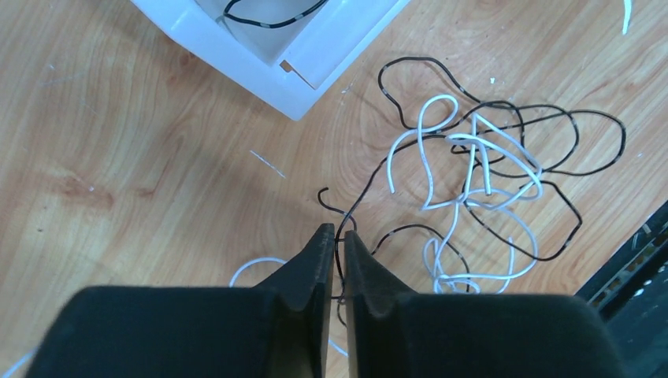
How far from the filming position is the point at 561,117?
0.183m

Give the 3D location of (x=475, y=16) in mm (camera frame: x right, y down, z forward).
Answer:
(65, -85, 163)

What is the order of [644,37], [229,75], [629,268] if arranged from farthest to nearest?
[629,268], [644,37], [229,75]

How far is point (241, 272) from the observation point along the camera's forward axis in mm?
196

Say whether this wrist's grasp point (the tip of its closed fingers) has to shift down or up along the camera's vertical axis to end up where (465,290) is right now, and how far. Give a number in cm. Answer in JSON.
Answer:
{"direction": "down", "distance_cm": 4.3}

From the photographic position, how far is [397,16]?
160 mm

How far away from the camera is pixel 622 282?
229mm

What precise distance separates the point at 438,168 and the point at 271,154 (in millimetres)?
90

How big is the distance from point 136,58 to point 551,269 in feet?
0.859

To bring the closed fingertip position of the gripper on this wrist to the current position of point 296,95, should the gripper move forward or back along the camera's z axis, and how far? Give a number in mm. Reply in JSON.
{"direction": "back", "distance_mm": 19}

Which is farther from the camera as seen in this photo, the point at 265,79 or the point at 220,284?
the point at 220,284

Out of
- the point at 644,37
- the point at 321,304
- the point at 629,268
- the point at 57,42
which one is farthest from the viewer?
the point at 629,268

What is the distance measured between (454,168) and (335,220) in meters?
0.072

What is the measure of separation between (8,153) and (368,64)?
7.16 inches

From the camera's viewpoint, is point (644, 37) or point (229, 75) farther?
point (644, 37)

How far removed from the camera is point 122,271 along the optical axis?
0.623 feet

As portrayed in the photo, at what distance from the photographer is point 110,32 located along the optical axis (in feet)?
0.500

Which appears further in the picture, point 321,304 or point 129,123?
point 129,123

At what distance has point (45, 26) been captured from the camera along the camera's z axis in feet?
0.491

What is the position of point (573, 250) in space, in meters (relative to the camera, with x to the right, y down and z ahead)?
(0.147, 0.037, 0.211)

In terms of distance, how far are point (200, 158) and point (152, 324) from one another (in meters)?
0.154

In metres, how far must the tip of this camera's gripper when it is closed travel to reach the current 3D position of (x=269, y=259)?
0.063

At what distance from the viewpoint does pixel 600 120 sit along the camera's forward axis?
185mm

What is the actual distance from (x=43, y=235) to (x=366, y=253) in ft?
0.591

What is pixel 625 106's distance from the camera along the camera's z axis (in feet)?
0.604

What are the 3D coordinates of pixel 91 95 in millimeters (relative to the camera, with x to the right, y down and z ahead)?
(-118, -46, 160)

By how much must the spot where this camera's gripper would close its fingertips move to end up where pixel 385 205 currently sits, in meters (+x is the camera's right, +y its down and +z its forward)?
(0.026, -0.011, 0.041)
